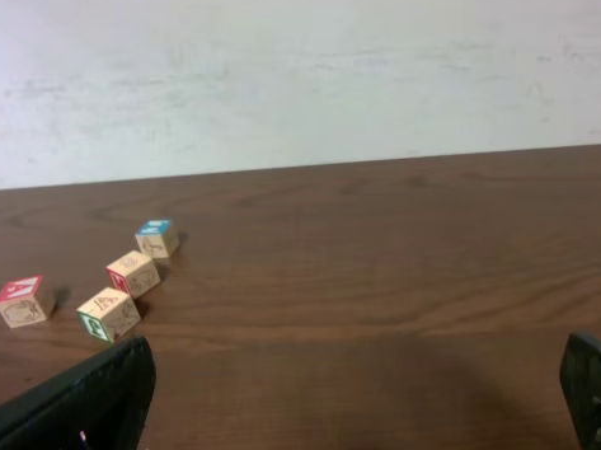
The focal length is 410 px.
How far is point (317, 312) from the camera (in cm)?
34.7
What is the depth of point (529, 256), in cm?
39.1
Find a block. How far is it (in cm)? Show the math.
Position in the image: (24, 303)
Endpoints: (19, 280), (31, 323)
Span in pixels = √((31 − 19)² + (323 − 280)²) = 45 px
Physical span ≈ 3.9 cm
Distance = focal length × physical span ÷ span in pixels = 410 × 3.9 ÷ 45 = 35.5 cm
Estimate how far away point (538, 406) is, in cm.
25.9
